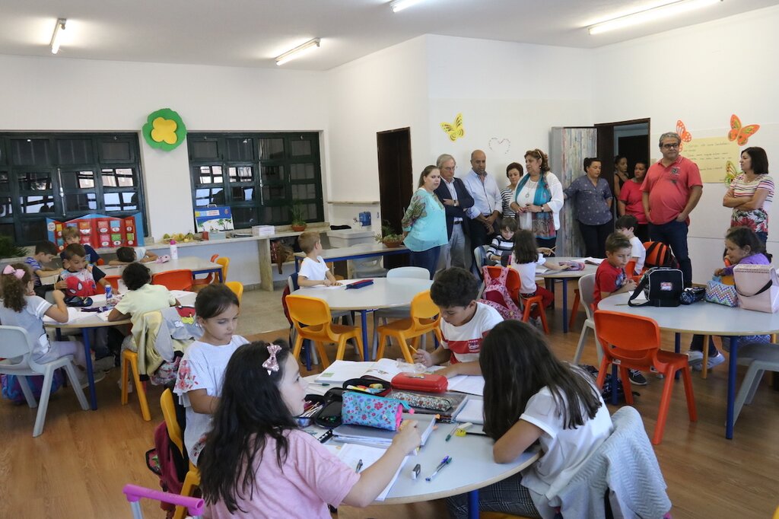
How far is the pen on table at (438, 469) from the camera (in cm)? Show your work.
Opposite edges: (451, 456), (426, 481)
True size ~ 10.2 cm
Size in the image = sqrt((451 - 426)**2 + (481 - 456)**2) = 35 px
Focal length ~ 590 px
Depth = focal length * true size / size in the image = 590 * 10.2 / 35 = 171.9 cm
